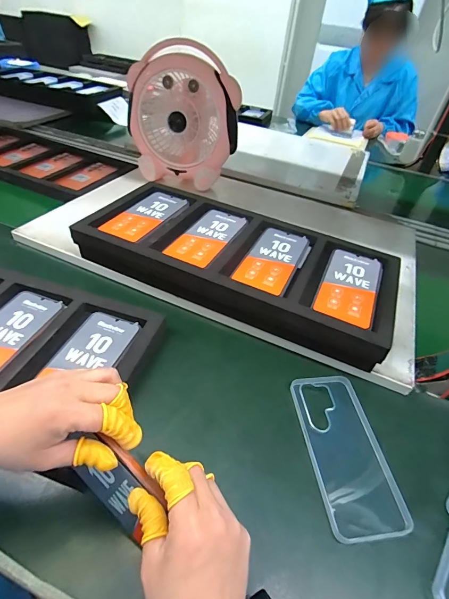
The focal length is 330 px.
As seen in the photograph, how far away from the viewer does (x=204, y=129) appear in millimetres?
794

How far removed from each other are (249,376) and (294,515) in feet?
0.524

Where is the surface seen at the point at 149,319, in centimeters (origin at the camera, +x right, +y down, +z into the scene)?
(-10.5, 2.9, 45.4)

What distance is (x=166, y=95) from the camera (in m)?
0.724

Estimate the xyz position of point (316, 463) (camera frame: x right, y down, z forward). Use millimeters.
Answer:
(102, 181, 360)

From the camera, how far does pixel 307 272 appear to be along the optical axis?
0.488 metres

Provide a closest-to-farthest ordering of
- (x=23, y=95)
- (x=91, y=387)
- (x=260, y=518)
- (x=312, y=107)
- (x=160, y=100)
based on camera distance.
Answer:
(x=91, y=387) < (x=260, y=518) < (x=160, y=100) < (x=23, y=95) < (x=312, y=107)

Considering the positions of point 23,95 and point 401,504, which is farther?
point 23,95

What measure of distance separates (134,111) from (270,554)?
2.777 ft

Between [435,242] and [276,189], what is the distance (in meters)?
0.398

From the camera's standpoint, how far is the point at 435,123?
104.2cm

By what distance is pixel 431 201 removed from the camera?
3.958ft

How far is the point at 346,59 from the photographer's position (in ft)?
4.596

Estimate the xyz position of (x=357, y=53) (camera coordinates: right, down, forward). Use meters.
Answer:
(0.563, -1.041, 1.383)

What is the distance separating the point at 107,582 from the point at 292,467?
0.765 ft

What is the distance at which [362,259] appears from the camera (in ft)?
1.741

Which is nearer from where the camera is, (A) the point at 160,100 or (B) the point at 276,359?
(B) the point at 276,359

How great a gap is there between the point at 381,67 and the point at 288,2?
1.135m

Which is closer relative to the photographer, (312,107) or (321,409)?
(321,409)

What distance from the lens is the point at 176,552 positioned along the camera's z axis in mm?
195

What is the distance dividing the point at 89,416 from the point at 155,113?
0.735 meters

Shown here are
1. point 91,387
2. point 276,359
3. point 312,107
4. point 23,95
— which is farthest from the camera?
point 312,107

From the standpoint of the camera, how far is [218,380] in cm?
42.3
